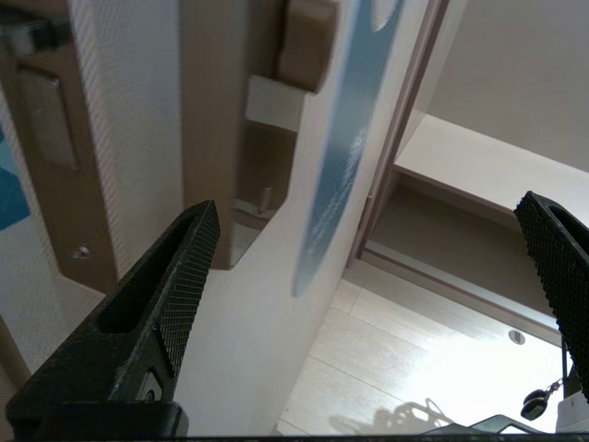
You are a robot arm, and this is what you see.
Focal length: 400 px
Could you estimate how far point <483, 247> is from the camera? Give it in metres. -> 1.394 m
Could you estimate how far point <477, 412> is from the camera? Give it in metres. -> 0.992 m
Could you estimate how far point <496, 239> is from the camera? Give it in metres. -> 1.434 m
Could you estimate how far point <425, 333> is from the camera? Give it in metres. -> 1.162 m
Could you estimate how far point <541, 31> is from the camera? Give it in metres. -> 1.098 m
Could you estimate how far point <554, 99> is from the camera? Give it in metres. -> 1.163 m
